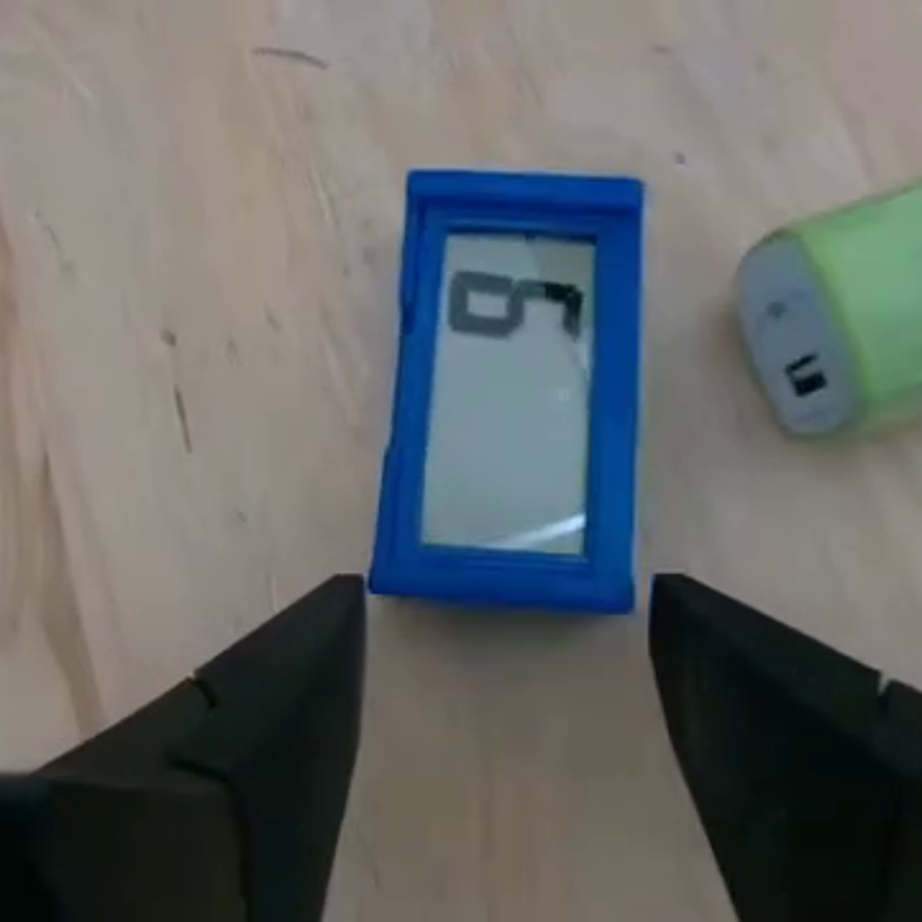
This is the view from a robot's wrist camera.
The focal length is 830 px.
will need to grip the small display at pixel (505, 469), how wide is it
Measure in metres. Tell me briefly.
The width of the small display at pixel (505, 469) is 0.022m.
